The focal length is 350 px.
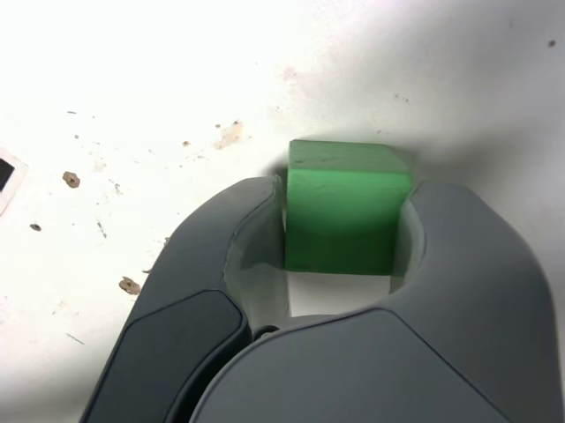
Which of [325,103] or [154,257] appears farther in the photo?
[154,257]

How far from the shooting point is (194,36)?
0.13m

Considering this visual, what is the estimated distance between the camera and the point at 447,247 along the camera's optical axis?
7.8cm

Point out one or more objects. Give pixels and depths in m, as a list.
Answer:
- green cube [346,208]: 0.107 m

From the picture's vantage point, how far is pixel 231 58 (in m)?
0.13

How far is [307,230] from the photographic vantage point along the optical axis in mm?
111

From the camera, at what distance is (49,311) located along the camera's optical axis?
0.672 ft

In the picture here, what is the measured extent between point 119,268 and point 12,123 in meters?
0.08

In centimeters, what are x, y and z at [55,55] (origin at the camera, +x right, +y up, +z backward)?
(-8.9, 6.2, -13.5)

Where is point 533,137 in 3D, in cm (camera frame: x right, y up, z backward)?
(10.2, 3.0, -13.7)

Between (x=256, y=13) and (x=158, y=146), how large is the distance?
67 mm

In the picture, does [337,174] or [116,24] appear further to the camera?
[116,24]

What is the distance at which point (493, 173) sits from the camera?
0.14 meters

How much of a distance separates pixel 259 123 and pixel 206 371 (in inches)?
4.07

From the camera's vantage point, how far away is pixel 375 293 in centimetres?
18.2

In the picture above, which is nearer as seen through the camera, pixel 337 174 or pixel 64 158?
pixel 337 174

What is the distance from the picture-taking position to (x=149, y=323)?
0.233ft

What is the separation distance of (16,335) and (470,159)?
0.28 meters
